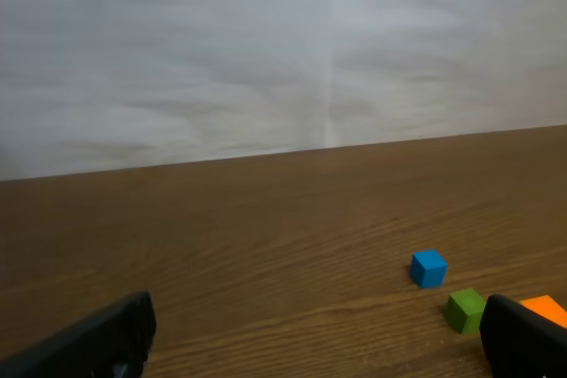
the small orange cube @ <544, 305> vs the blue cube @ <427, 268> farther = the blue cube
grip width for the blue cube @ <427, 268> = 3 centimetres
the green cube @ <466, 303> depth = 31 centimetres
